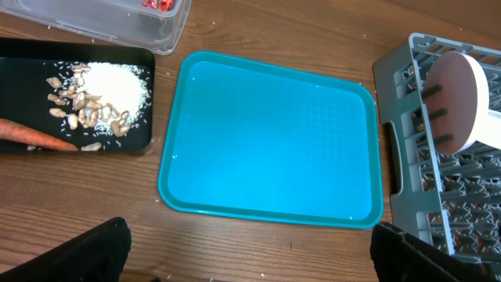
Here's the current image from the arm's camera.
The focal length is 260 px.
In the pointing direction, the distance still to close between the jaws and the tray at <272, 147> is 356 mm.
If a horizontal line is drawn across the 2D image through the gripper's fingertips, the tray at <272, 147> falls above it.
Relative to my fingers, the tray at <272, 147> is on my right.
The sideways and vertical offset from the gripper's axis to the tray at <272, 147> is 38 mm to the right and 149 mm down.
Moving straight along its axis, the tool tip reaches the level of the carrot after 264 mm.
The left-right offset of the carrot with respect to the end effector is 343 mm to the left.
